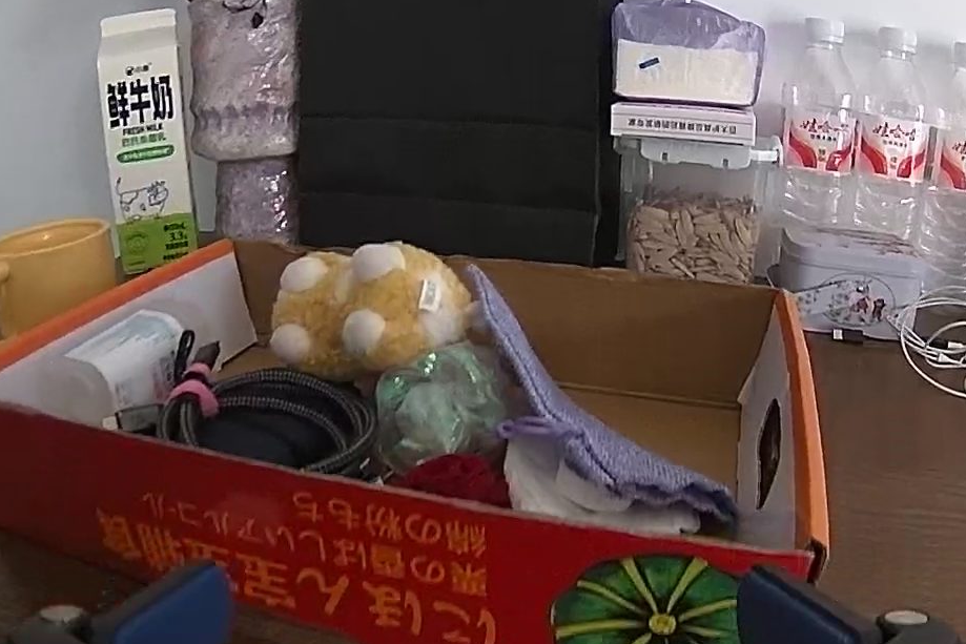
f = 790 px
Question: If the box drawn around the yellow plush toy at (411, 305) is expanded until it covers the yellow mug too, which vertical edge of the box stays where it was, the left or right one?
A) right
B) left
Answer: A

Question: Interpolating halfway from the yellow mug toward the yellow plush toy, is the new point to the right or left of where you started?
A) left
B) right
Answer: B

